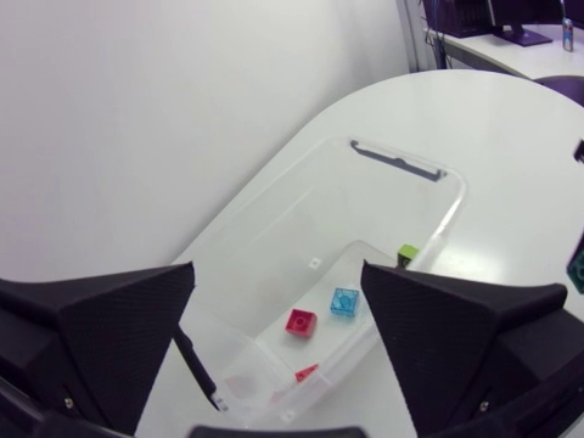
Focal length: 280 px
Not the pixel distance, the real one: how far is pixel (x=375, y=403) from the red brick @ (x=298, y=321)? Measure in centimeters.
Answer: Looks like 14.9 cm.
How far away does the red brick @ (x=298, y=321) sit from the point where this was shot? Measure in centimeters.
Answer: Depth: 34.8 cm.
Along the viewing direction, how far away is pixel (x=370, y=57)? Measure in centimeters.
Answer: The depth is 91.5 cm.
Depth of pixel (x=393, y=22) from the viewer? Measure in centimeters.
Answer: It's roughly 101.3 cm from the lens.
